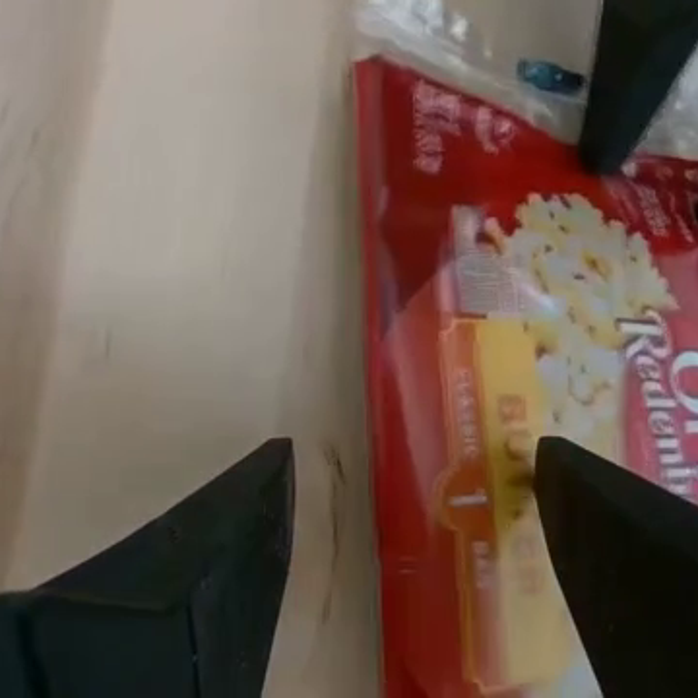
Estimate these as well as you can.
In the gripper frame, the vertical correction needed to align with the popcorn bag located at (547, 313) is two centimetres up.
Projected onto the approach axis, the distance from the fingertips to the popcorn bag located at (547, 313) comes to two centimetres.
